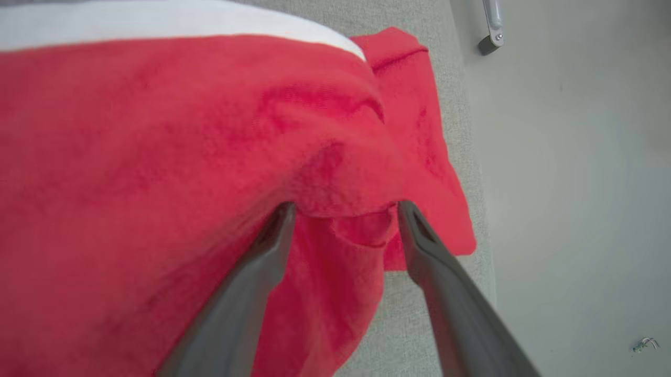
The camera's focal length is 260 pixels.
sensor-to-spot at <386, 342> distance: 163 mm
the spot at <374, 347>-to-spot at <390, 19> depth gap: 33 mm
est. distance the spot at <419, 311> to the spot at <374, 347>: 38 mm
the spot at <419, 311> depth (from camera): 173 mm
